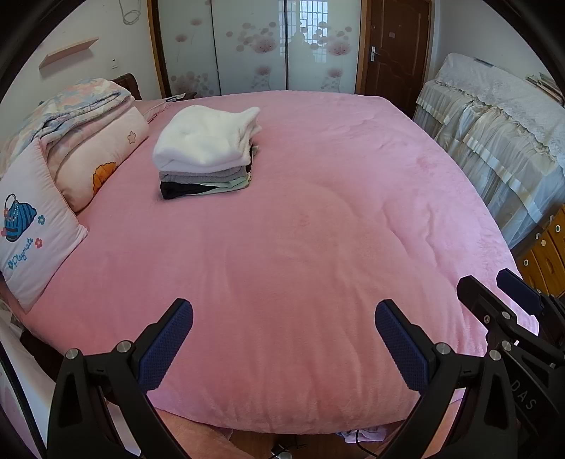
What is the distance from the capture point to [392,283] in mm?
368

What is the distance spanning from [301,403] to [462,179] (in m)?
0.89

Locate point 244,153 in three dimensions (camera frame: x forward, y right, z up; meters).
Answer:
(0.509, -0.091, 0.217)

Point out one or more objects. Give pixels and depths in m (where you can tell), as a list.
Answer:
- pink bed (300, 247): 0.436 m
- folded quilt (81, 117)

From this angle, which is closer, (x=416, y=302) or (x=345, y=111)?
(x=416, y=302)

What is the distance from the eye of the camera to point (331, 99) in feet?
3.82

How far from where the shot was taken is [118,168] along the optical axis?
724mm

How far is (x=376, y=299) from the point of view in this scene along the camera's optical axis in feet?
1.16

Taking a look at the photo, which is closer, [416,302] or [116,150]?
[416,302]

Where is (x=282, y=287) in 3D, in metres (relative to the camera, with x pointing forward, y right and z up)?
(0.382, 0.003, -0.085)

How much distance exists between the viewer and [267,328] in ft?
1.09

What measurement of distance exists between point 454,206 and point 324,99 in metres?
1.08

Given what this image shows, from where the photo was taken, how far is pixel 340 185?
56.2 cm

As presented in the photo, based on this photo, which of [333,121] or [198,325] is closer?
[198,325]

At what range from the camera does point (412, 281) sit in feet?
1.20

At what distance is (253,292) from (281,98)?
1.26m

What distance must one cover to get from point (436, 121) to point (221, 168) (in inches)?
69.84

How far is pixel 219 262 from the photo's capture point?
1.376ft
